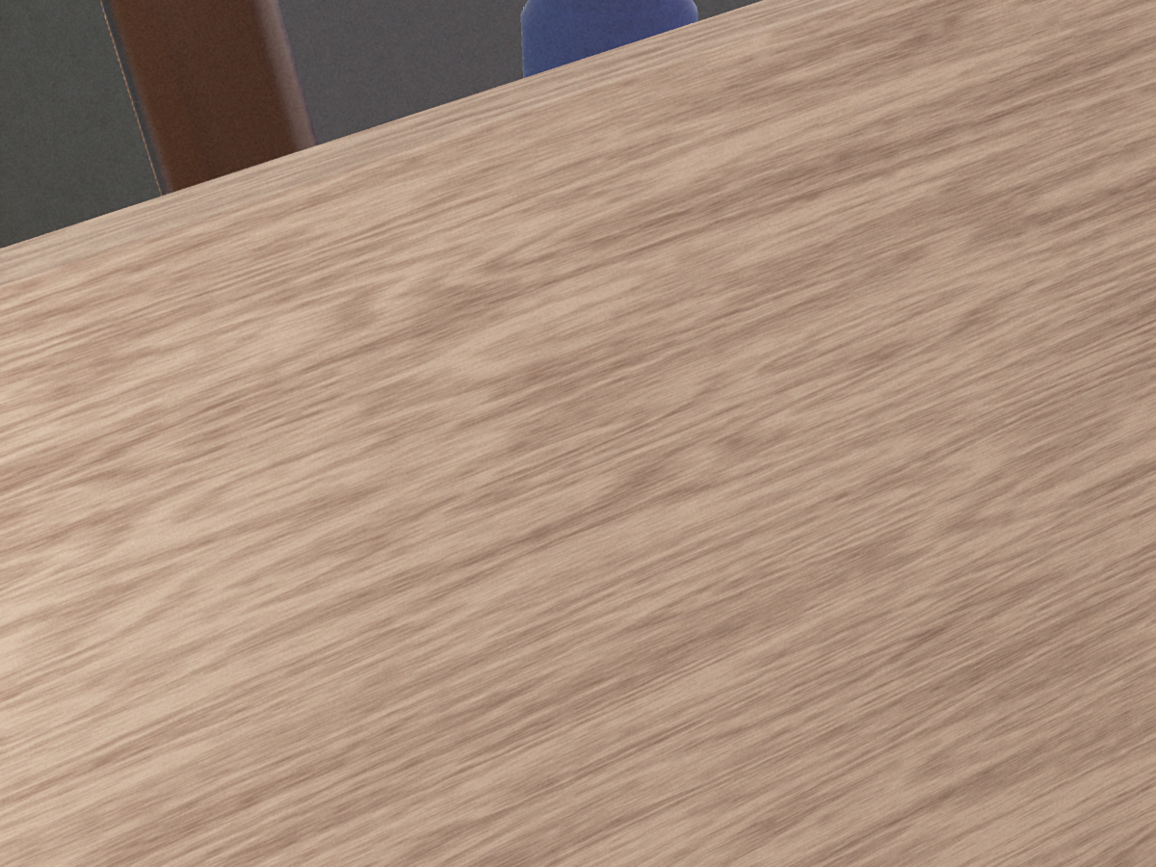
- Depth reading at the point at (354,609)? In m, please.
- Around 0.99 m
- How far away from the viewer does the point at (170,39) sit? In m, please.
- Around 1.26 m
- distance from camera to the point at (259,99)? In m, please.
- Around 1.28 m
